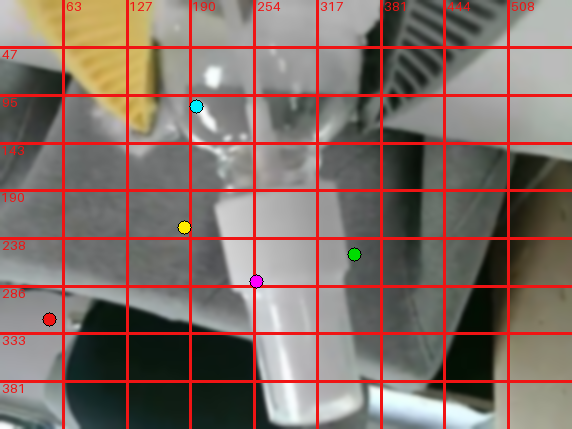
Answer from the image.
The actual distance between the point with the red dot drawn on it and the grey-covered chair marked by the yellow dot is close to ninety-four inches.
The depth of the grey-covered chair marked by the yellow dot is nineteen inches.
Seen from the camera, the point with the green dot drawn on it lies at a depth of nineteen inches.
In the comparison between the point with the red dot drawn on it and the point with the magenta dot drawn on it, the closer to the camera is the point with the magenta dot drawn on it.
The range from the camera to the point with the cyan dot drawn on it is six inches.
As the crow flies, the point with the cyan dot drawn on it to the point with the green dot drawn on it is fourteen inches.
